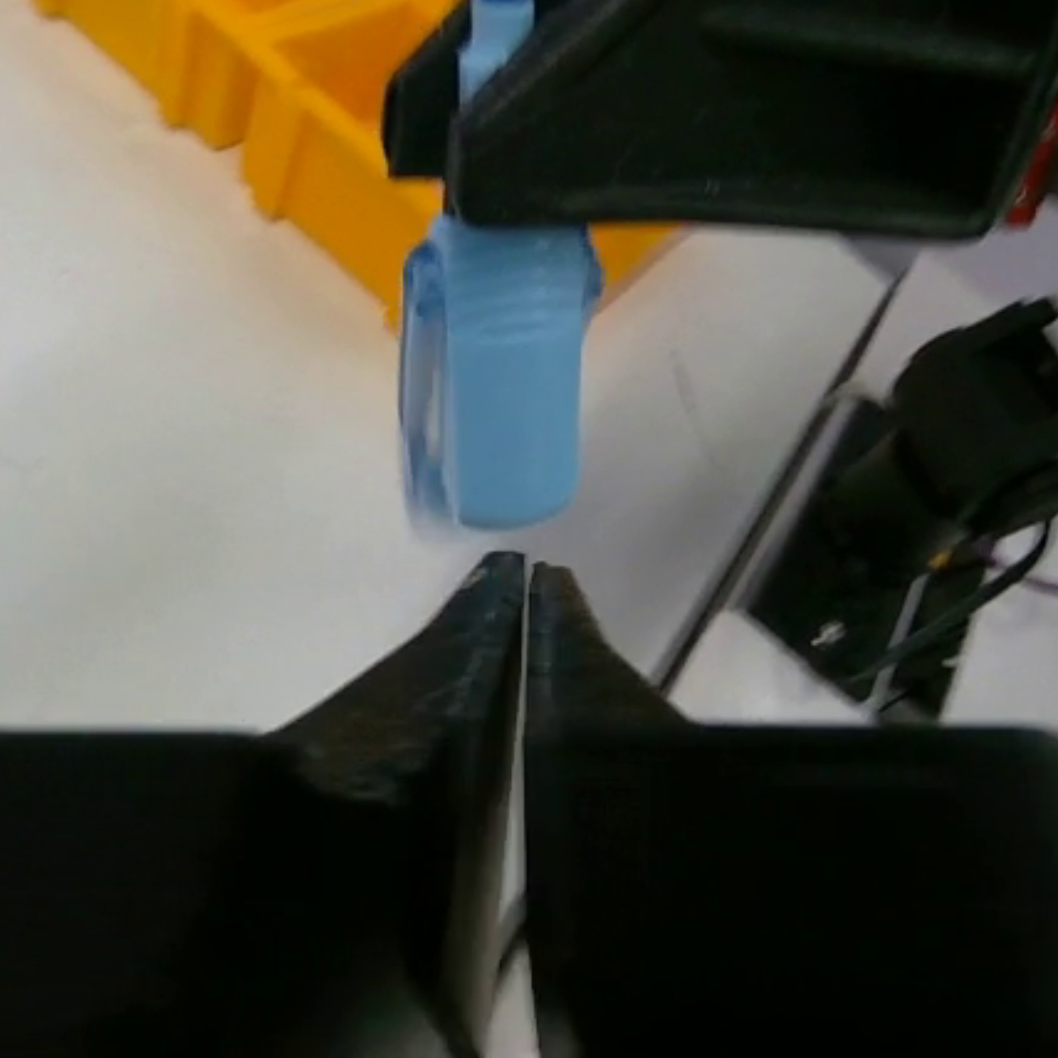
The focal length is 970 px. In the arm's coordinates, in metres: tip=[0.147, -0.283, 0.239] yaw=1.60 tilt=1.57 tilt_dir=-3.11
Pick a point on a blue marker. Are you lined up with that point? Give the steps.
Blue marker: pixel (498, 302)
Spot straight below the gripper: (249, 931)
Gap right in the image ≈ -0.020 m, after correcting for the viewing angle (in raw pixels, the point is right of the landing spot)
Gap up in the image ≈ 0.015 m
Image right, in the arm's axes = (cos(yaw), sin(yaw)) = (cos(1.60), sin(1.60)) = (-0.029, 1.000)
Image up, in the arm's axes = (-sin(yaw), cos(yaw)) = (-1.000, -0.029)
Move = gap right × image right + gap up × image up = -0.020 × (-0.029, 1.000) + 0.015 × (-1.000, -0.029) = (-0.014, -0.020) m
Goal = tip + move = (0.147, -0.283) + (-0.014, -0.020) = (0.133, -0.303) m
Distance to move = √((-0.014)² + (-0.020)²) = 0.024 m
Lined up (within 0.02 m)? 0.024 ≥ 0.02, so no
